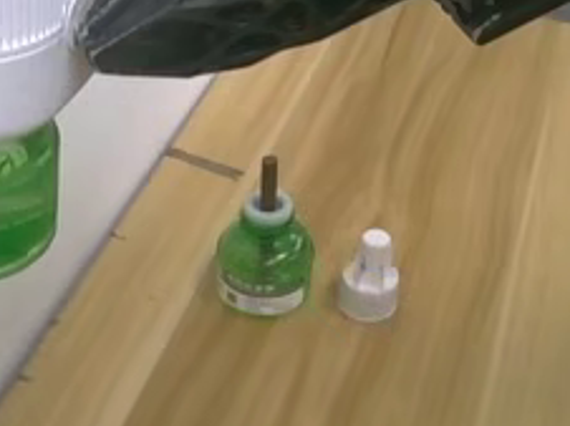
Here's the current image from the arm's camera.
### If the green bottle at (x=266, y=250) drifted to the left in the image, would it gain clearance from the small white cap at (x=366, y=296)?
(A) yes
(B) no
A

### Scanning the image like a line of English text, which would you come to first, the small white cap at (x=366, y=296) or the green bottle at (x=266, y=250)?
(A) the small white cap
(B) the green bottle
B

